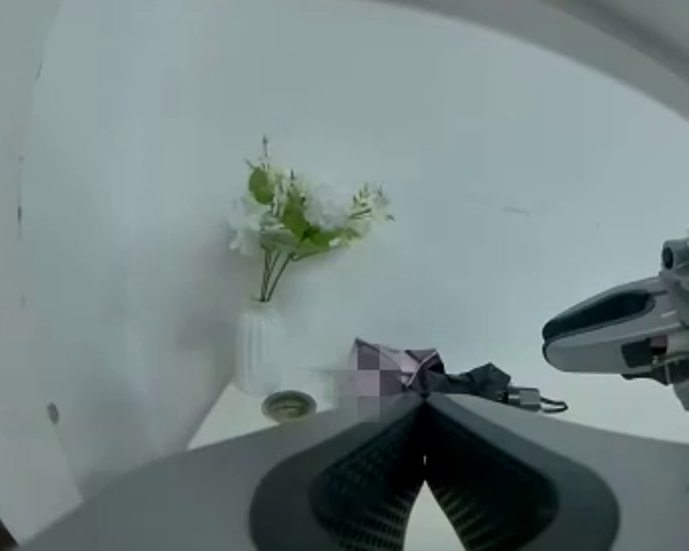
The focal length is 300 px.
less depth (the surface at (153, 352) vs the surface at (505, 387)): surface at (505, 387)
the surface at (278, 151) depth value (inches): 15.9
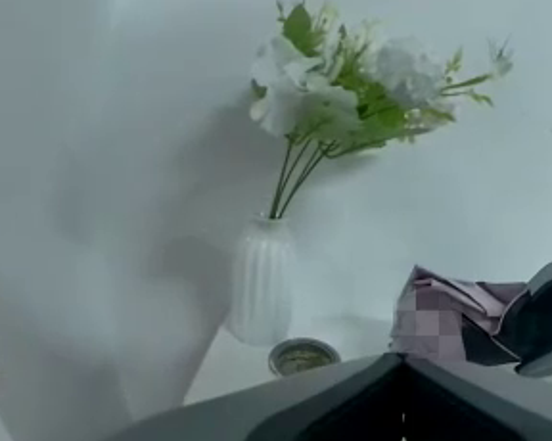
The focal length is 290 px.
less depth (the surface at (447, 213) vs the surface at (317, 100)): surface at (317, 100)
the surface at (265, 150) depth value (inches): 12.3
